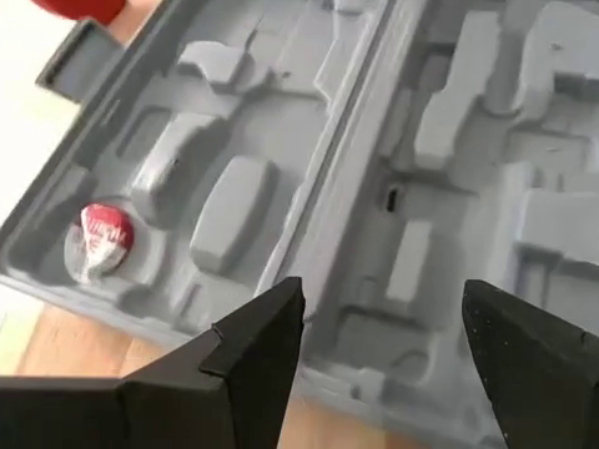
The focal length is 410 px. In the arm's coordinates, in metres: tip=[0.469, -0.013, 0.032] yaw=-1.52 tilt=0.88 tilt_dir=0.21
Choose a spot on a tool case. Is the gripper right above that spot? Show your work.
Tool case: pixel (389, 149)
Going straight down, the gripper lands at: (395, 333)
Offset right in the picture ≈ 0.004 m
Offset up in the picture ≈ 0.072 m
Picture right, in the arm's axes = (cos(yaw), sin(yaw)) = (cos(-1.52), sin(-1.52)) = (0.051, -0.999)
Picture up, in the arm's axes = (-sin(yaw), cos(yaw)) = (0.999, 0.051)
Move = offset right × picture right + offset up × picture up = 0.004 × (0.051, -0.999) + 0.072 × (0.999, 0.051) = (0.072, 0.000) m
Goal = tip + move = (0.469, -0.013) + (0.072, 0.000) = (0.541, -0.013) m
Distance to move = √(0.072² + 0.000²) = 0.072 m
Lined up (within 0.02 m)? 0.072 ≥ 0.02, so no
